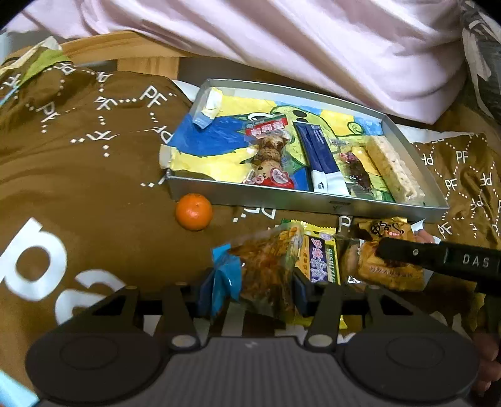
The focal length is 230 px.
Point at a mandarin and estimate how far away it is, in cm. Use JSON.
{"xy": [194, 212], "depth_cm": 19.5}
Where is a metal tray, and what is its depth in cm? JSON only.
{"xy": [281, 200], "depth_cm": 22.1}
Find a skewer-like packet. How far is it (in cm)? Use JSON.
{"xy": [269, 153], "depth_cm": 25.0}
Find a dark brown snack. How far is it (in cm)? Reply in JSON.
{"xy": [356, 172], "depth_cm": 27.4}
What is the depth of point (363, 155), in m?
0.320
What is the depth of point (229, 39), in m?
0.290
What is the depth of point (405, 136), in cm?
37.3
